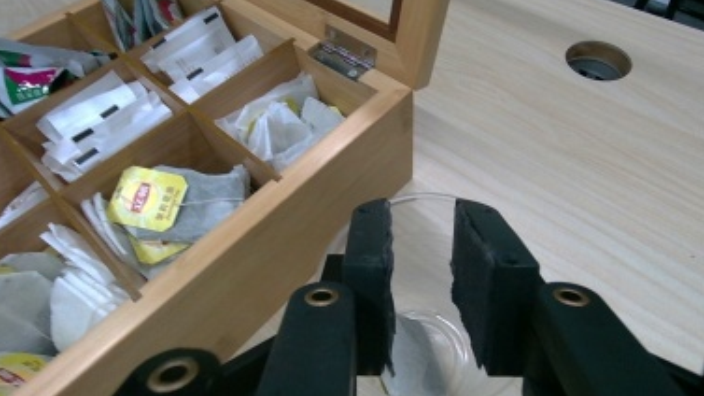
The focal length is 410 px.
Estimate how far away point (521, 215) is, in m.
0.245
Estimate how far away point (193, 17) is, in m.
0.245
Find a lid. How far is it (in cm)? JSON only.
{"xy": [333, 8], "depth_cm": 21.7}
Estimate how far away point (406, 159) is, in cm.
24.3
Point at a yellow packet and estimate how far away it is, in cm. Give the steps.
Location: (148, 195)
Opposite edges: (114, 192), (178, 205)
Apparent size = sqrt((178 - 114)**2 + (205 - 192)**2) = 65 px
Physical size ~ 3.1 cm
Distance from the camera = focal length * physical size / apparent size = 410 * 3.1 / 65 = 19.6 cm
